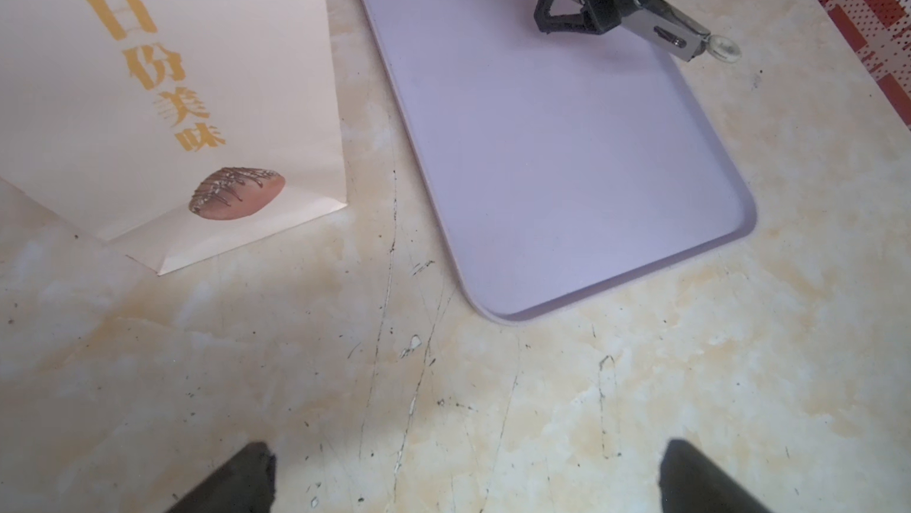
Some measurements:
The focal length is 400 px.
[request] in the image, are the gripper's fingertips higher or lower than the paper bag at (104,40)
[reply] Lower.
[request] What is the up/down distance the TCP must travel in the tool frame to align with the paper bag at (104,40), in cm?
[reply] Up 8.4 cm.
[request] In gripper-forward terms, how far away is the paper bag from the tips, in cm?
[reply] 6.2 cm.
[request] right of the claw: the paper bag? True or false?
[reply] False.
